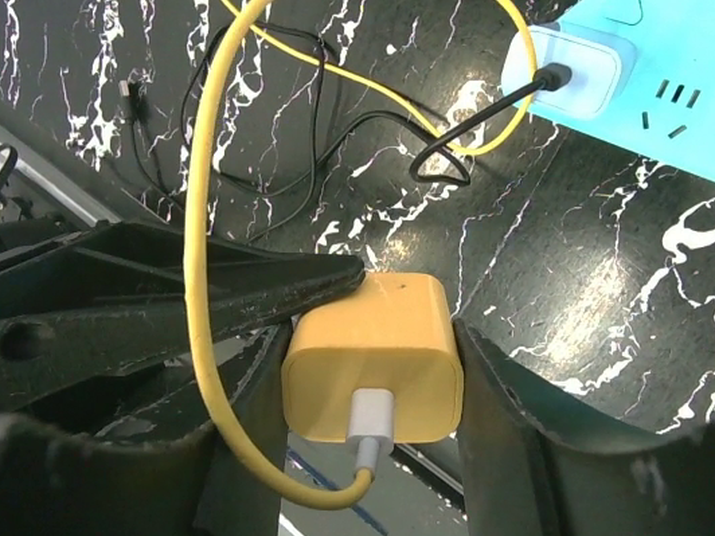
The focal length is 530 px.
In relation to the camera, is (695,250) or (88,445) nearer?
(88,445)

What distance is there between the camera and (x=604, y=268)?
27.3 cm

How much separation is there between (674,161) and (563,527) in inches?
8.35

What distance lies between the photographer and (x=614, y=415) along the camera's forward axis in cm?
28.7

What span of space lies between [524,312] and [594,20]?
0.155m

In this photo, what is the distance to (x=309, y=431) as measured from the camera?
12.5 cm

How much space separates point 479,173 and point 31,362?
0.240 meters

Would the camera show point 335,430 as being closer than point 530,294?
Yes

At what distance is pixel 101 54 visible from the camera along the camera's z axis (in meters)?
0.428

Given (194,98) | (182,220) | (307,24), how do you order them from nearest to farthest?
(307,24), (194,98), (182,220)

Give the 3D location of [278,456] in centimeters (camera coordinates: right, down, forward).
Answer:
(-1.7, 4.2, 11.9)

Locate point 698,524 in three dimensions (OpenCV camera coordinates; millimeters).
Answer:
(25, 19, 37)

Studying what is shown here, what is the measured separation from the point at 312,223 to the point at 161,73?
6.68 inches

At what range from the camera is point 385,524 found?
38.3cm

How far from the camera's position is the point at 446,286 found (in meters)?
0.321

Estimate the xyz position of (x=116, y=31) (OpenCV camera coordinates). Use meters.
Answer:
(-0.189, -0.185, 0.414)

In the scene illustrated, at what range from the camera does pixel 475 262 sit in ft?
1.011

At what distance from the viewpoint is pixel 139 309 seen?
0.122 m

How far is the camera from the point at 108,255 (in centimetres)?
14.9

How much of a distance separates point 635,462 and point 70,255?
14.6 centimetres

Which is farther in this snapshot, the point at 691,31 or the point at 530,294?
the point at 530,294

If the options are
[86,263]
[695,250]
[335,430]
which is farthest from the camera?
[695,250]

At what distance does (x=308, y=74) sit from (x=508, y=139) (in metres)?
0.137
